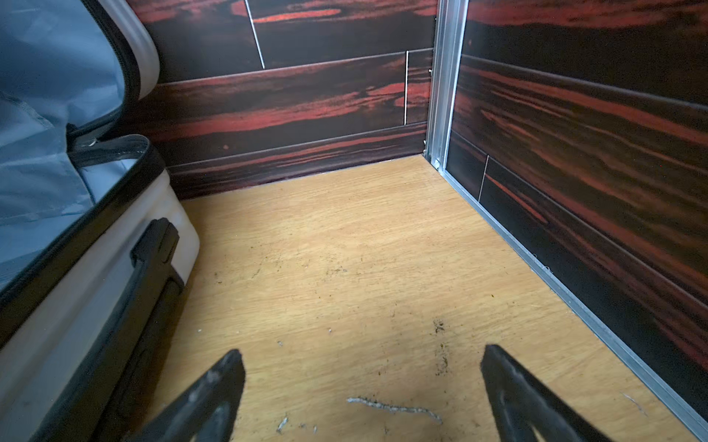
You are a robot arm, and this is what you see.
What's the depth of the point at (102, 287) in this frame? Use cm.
17.1 cm
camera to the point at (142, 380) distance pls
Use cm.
18.9 cm
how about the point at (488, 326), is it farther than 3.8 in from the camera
yes
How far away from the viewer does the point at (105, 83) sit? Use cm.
31.7 cm
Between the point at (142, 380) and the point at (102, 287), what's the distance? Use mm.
74 mm
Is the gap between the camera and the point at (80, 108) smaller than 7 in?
no
